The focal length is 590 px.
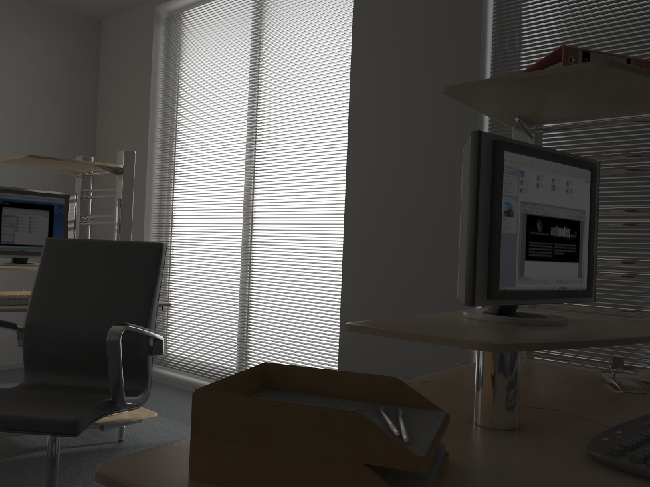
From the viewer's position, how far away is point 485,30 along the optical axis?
2.93 meters

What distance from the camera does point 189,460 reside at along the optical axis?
77 cm

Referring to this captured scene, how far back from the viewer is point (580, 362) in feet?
5.75

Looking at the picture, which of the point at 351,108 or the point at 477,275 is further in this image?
the point at 351,108

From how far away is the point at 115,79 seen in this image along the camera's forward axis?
501 centimetres

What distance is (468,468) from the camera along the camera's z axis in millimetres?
856

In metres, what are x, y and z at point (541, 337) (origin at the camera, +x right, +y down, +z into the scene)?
(0.41, 0.18, 1.13)

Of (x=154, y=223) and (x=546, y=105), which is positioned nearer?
(x=546, y=105)

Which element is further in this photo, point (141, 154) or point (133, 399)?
point (141, 154)

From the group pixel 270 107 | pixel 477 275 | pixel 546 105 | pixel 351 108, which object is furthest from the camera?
pixel 270 107

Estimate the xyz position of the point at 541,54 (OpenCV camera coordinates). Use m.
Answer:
(1.01, -0.89, 2.77)

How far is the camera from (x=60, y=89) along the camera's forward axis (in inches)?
194

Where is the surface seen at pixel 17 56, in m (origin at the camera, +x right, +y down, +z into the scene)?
(-2.44, -1.48, 4.65)

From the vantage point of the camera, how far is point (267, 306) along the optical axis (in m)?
3.84

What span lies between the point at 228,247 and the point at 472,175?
3207 mm

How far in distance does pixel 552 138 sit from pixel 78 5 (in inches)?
160

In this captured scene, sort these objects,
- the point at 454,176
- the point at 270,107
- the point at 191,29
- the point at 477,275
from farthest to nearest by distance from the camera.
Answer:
the point at 191,29 → the point at 270,107 → the point at 454,176 → the point at 477,275

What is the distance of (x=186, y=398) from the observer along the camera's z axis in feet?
13.1

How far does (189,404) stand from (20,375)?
5.11 feet

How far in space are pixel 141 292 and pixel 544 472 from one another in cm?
168

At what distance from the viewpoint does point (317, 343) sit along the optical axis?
147 inches

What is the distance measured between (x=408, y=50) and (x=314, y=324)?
1.67m

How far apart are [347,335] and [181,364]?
5.41 feet
